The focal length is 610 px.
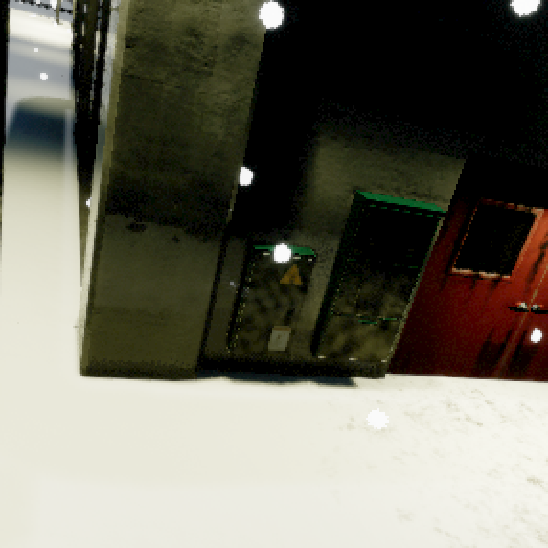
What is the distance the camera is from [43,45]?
24.5m

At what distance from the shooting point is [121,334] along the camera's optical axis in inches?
196

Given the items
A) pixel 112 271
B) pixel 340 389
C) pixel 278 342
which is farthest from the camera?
pixel 340 389

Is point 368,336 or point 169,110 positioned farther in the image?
point 368,336

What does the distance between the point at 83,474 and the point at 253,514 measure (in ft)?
3.87

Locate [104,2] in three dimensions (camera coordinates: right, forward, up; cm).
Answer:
(-268, 1028, 423)

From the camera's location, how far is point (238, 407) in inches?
203

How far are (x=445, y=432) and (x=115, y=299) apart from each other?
3.20 metres

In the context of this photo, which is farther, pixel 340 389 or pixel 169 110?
pixel 340 389

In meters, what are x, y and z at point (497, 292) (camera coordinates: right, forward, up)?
(2.31, 6.31, -0.21)

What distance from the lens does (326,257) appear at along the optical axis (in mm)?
5456

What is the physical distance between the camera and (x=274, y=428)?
16.4 feet

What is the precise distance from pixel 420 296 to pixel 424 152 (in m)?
1.47

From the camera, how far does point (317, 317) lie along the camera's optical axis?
5691 millimetres

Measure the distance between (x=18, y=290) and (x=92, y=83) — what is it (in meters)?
6.15

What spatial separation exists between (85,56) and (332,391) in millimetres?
8510

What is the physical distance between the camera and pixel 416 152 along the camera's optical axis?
207 inches

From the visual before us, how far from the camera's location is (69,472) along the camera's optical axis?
4012 mm

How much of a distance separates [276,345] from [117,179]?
2.00m

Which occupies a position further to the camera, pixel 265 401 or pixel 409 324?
pixel 409 324

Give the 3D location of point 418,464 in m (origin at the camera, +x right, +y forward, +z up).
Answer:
(1.22, 4.98, -1.61)

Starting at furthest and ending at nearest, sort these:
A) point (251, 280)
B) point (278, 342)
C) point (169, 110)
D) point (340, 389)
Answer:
point (340, 389), point (278, 342), point (251, 280), point (169, 110)

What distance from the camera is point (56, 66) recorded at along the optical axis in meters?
20.5
